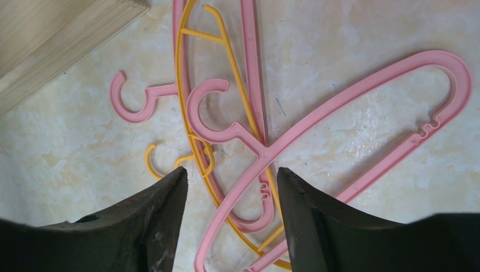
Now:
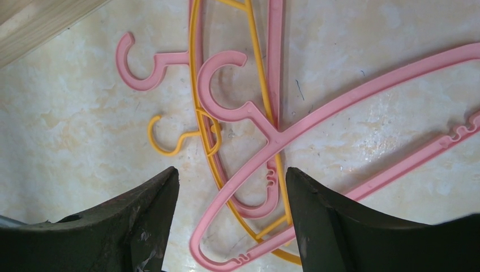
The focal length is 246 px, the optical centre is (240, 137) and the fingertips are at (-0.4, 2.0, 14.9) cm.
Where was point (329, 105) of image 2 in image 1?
[308, 118]
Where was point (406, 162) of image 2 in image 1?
[385, 161]
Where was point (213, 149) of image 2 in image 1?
[207, 170]
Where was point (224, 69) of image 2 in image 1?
[210, 95]
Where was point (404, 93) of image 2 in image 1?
[373, 99]
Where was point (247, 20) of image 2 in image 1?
[226, 50]
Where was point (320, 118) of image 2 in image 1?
[301, 130]
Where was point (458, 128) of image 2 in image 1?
[424, 126]
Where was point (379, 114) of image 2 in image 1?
[354, 121]
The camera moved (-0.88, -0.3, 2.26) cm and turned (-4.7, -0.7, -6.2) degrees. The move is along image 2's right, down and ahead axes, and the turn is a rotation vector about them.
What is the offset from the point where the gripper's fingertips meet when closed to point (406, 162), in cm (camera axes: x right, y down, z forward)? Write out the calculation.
In image 1: (385, 161)
Lens distortion: small, but the point shifts too little to triangulate reliably
Estimated depth ≈ 25.2 cm
Right of the camera ≈ 17.3 cm
Down from the camera ≈ 2.6 cm
From the fingertips = (right, down, depth) − fingertips = (17.3, 2.6, 25.2) − (-0.4, 2.0, 14.9) = (17.7, 0.6, 10.3) cm
Between the fingers? no
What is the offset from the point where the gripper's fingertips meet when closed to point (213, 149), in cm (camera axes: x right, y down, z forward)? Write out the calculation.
In image 1: (207, 170)
Lens distortion: small
Corrected for the turn = (207, 170) rotated by (4.7, 0.7, 6.2) degrees = (208, 146)
Disparity in x = 208 − 213 = -5 px, too small to triangulate
Estimated depth ≈ 31.2 cm
Right of the camera = (x − centre x) × depth ÷ focal length = (213 − 240) × 31.2 ÷ 246 = -3.4 cm
Down from the camera = (y − centre y) × depth ÷ focal length = (149 − 137) × 31.2 ÷ 246 = 1.5 cm
From the fingertips = (right, down, depth) − fingertips = (-3.4, 1.5, 31.2) − (-0.4, 2.0, 14.9) = (-3.0, -0.5, 16.3) cm
Between the fingers? no
